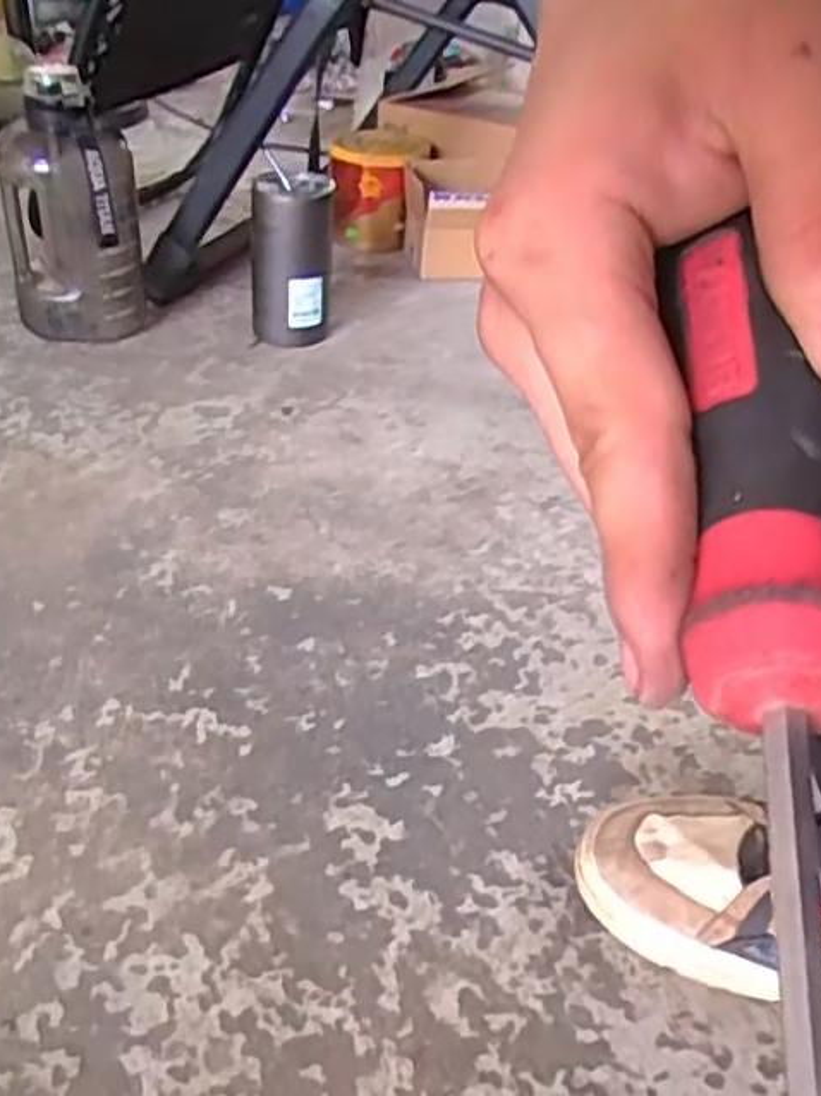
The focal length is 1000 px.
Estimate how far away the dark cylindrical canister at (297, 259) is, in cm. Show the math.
Edges: (293, 173), (289, 347)
Actual span ≈ 19.4 cm
Span in pixels = √((293 − 289)² + (347 − 173)²) = 174 px
Distance from the camera = focal length × actual span ÷ span in pixels = 1000 × 19.4 ÷ 174 = 111.5 cm
